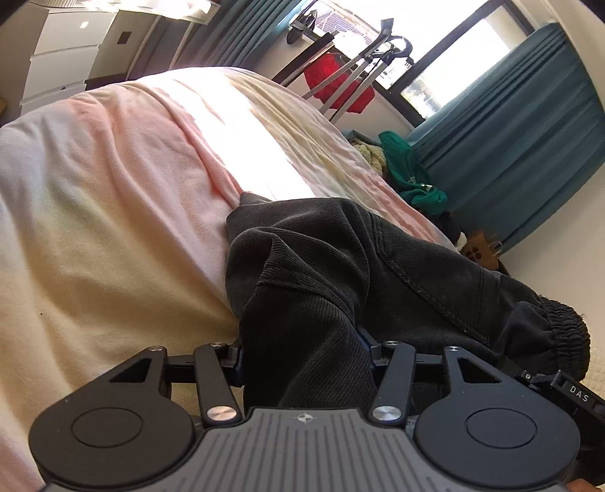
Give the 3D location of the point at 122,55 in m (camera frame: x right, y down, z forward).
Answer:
(-1.175, -1.339, 1.143)

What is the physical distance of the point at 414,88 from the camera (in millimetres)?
1558

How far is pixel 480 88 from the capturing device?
1.269 metres

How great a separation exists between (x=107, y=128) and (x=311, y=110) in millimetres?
534

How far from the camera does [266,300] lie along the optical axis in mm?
133

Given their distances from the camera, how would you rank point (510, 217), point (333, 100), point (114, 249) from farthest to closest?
point (510, 217) → point (333, 100) → point (114, 249)

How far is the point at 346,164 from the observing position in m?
0.595

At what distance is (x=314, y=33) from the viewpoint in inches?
54.39

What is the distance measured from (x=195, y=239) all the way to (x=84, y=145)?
13.4cm

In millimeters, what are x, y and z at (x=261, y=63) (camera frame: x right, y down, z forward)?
(-280, -1275, 1465)

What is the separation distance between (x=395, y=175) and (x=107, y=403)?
164.9 cm

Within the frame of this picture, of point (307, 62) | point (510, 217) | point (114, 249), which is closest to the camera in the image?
point (114, 249)

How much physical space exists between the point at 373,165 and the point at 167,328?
153.9cm

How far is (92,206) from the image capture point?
151mm

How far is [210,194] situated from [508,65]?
2.034m

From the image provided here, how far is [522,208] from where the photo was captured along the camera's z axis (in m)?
1.733

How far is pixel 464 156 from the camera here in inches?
62.61

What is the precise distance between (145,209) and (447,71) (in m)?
2.080

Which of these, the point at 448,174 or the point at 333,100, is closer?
the point at 333,100

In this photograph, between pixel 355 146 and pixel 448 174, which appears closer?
pixel 355 146

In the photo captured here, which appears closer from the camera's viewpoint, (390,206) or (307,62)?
(390,206)

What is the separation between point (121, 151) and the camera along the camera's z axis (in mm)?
192

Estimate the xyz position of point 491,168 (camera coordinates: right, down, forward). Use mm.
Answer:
(1301, -669, 1593)
